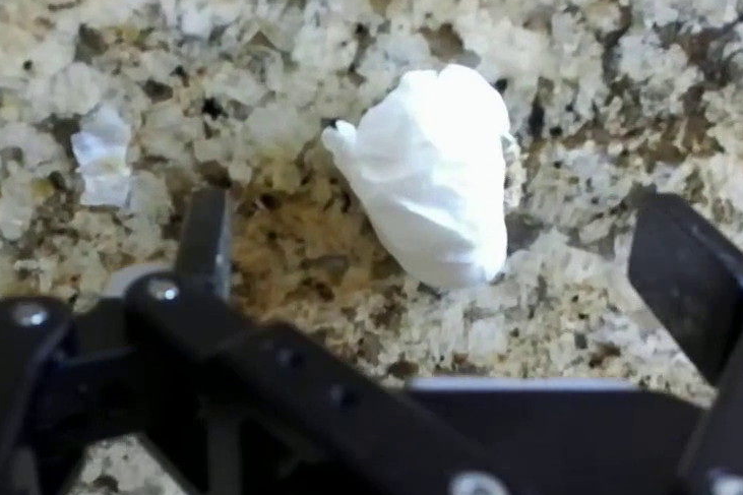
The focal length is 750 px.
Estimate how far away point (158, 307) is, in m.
0.11
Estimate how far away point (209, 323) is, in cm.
10.6
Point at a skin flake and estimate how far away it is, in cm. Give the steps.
Pixel: (106, 159)
Edges: (74, 156), (128, 156)
Apparent size = 128 - 74 = 54 px
Actual size ≈ 1.4 cm
Depth = focal length · actual size / apparent size = 750 · 1.4 / 54 = 19.4 cm
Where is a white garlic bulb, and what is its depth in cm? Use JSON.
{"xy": [438, 178], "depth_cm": 16.8}
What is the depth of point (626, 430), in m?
0.09
